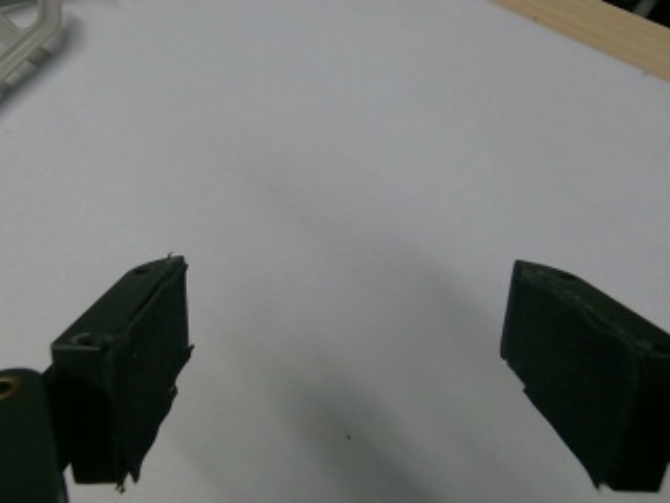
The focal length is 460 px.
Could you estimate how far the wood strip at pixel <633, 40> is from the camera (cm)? 30.2 cm.
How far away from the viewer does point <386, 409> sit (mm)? 146 mm.
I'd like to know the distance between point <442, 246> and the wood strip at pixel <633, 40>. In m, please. 0.232 m.
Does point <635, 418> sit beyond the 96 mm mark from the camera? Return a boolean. False
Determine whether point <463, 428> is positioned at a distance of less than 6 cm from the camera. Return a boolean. False
